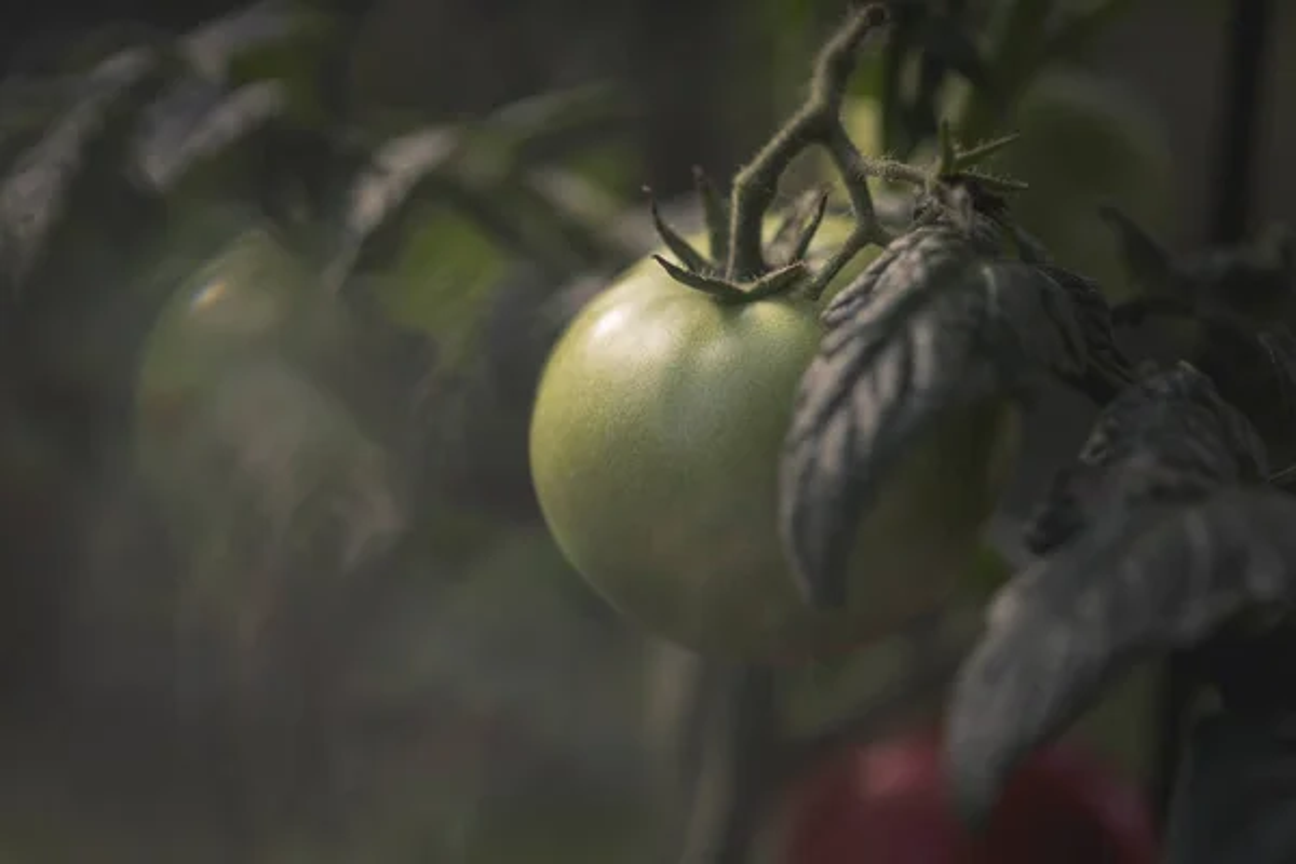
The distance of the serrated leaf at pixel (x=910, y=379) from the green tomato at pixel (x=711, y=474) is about 4.4 centimeters.
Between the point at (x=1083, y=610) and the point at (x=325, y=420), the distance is 28.6 centimeters.
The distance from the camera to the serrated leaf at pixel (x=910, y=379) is 26.8 centimeters.
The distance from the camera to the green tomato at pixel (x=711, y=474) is 30.3 centimeters.
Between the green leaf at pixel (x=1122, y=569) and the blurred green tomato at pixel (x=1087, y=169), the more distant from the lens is the blurred green tomato.
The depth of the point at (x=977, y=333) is 27.2 centimeters.
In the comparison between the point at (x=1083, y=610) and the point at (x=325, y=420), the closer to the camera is the point at (x=1083, y=610).
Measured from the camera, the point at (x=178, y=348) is 48.8 centimeters away.
